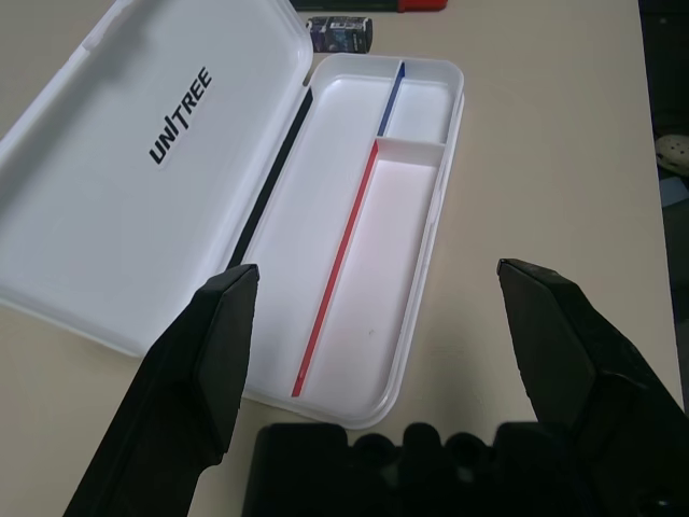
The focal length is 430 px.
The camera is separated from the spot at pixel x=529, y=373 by 103mm.
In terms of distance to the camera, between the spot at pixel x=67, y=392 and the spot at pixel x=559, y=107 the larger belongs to the spot at pixel x=559, y=107.
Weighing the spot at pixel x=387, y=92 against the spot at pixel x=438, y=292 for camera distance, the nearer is the spot at pixel x=438, y=292.
